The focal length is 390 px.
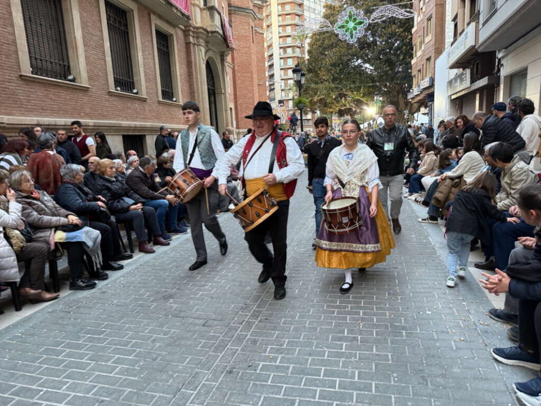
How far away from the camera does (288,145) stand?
4.23 m

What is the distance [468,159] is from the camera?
615 cm

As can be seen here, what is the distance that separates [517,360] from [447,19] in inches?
1034

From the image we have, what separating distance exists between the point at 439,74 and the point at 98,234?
26.5m

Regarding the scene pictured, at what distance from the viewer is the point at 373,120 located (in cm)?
4609

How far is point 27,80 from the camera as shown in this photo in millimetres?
8703

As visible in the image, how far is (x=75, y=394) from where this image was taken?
2.77 metres

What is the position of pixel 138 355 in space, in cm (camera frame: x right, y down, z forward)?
(-110, 127, 323)

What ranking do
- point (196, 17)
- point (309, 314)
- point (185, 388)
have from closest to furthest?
1. point (185, 388)
2. point (309, 314)
3. point (196, 17)

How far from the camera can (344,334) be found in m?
3.41

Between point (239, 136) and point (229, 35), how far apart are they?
8.13 metres

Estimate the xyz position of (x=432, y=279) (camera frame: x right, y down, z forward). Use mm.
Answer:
(1916, 903, 4590)

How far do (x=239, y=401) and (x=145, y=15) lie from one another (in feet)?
51.1

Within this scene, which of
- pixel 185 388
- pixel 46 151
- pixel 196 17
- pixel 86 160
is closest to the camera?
pixel 185 388

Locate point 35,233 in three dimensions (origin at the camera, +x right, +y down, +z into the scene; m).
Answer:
(-2.74, 0.35, 4.52)

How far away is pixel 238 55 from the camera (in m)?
29.5

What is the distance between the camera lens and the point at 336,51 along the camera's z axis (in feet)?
119

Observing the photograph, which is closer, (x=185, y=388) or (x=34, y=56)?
(x=185, y=388)

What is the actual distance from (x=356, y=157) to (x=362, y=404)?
9.16ft

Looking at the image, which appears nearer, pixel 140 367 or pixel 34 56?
pixel 140 367

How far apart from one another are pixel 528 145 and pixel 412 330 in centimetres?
531

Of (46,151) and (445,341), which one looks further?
(46,151)

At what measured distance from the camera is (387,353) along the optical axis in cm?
309
